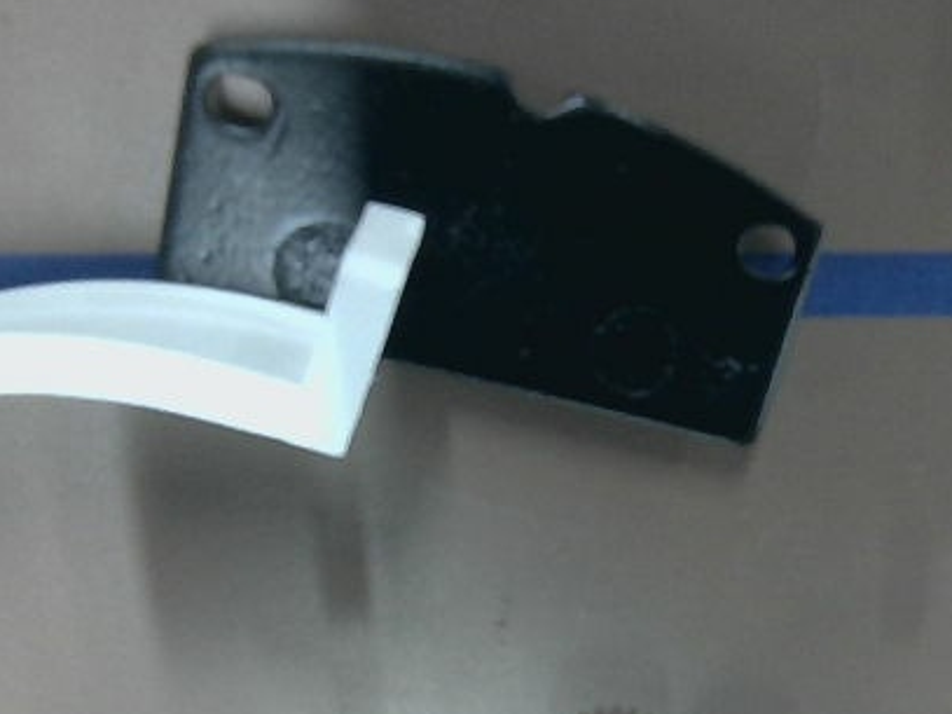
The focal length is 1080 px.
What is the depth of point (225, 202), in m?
0.15
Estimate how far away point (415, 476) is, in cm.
17.3
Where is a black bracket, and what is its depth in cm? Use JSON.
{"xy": [599, 265], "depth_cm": 15.4}
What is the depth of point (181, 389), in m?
0.13
